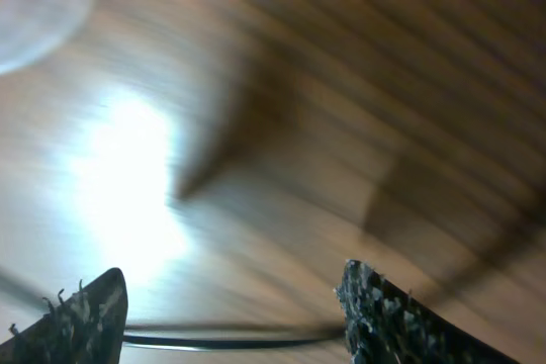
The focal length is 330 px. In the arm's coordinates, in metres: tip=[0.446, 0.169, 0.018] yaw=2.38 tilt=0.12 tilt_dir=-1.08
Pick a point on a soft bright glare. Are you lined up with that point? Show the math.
Soft bright glare: pixel (119, 172)
Going straight down, the gripper lands at: (233, 250)
Offset right in the image ≈ -0.039 m
Offset up in the image ≈ 0.029 m
Image right, in the arm's axes = (cos(yaw), sin(yaw)) = (cos(2.38), sin(2.38)) = (-0.724, 0.690)
Image up, in the arm's axes = (-sin(yaw), cos(yaw)) = (-0.690, -0.724)
Move = offset right × image right + offset up × image up = -0.039 × (-0.724, 0.690) + 0.029 × (-0.690, -0.724) = (0.008, -0.048) m
Target = tip + move = (0.446, 0.169) + (0.008, -0.048) = (0.454, 0.121) m
Length of the move = √(0.008² + (-0.048)²) = 0.049 m
Lined up (within 0.02 m)? 0.049 ≥ 0.02, so no
